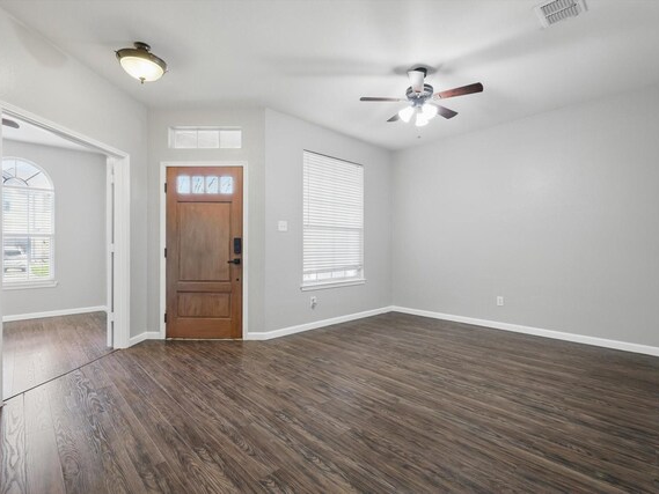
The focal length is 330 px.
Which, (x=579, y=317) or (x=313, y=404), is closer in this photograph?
(x=313, y=404)

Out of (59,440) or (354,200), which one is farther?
(354,200)

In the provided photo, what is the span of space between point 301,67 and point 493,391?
3.43m

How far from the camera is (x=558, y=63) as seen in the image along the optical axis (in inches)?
121

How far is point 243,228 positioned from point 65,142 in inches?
155

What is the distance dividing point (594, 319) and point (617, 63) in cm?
280

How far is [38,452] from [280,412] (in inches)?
54.8

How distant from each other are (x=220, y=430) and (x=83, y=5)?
3179 mm

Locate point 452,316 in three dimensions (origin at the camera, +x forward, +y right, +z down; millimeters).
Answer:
(5208, 1975, 1110)

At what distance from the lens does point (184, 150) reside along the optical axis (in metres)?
4.28

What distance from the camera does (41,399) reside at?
265cm

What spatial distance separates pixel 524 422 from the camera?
2180mm

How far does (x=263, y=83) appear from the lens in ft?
11.8

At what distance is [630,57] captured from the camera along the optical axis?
294 centimetres

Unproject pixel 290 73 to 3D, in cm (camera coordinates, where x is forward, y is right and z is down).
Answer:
(337, -39, -177)

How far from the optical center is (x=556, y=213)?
4.16 m

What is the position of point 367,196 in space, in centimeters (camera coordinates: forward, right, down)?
(567, 67, -88)

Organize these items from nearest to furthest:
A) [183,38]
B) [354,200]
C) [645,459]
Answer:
1. [645,459]
2. [183,38]
3. [354,200]

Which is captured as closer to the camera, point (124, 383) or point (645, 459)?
point (645, 459)

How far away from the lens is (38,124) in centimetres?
283

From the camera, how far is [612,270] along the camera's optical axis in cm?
374

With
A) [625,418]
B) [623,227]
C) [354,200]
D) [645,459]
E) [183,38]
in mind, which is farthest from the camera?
[354,200]

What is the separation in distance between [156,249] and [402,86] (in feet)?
11.7
